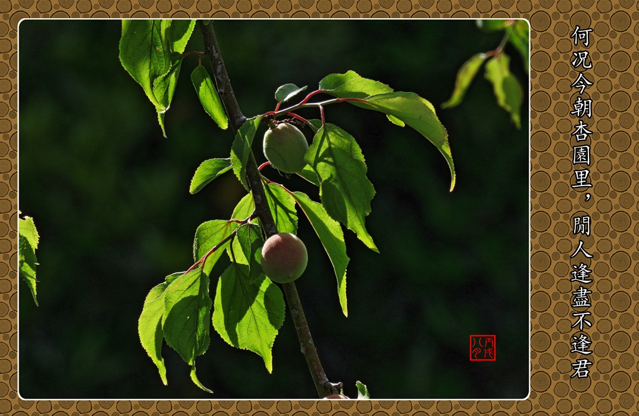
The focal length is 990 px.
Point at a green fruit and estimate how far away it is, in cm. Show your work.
Pixel: (286, 148)
Edges: (276, 125), (295, 173)
Size in the image = sqrt((295 - 276)^2 + (173 - 125)^2) = 52 px
True size ≈ 3.1 cm
Distance = focal length * true size / size in the image = 990 * 3.1 / 52 = 59.0 cm
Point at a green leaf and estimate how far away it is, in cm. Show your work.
Pixel: (342, 179)
Edges: (316, 120), (375, 251)
Size in the image = sqrt((375 - 316)^2 + (251 - 120)^2) = 144 px
True size ≈ 8.5 cm
Distance = focal length * true size / size in the image = 990 * 8.5 / 144 = 58.4 cm
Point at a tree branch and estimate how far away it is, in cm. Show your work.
Pixel: (264, 212)
Edges: (201, 20), (323, 396)
Size in the image = sqrt((323 - 201)^2 + (396 - 20)^2) = 395 px
True size ≈ 24.0 cm
Distance = focal length * true size / size in the image = 990 * 24.0 / 395 = 60.2 cm
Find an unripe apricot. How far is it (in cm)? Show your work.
Pixel: (284, 257)
Edges: (282, 282), (286, 232)
Size in the image = sqrt((286 - 282)^2 + (282 - 232)^2) = 50 px
True size ≈ 3.0 cm
Distance = focal length * true size / size in the image = 990 * 3.0 / 50 = 59.4 cm
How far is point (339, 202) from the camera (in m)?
0.581
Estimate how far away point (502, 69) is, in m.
0.484
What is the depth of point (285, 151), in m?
0.603
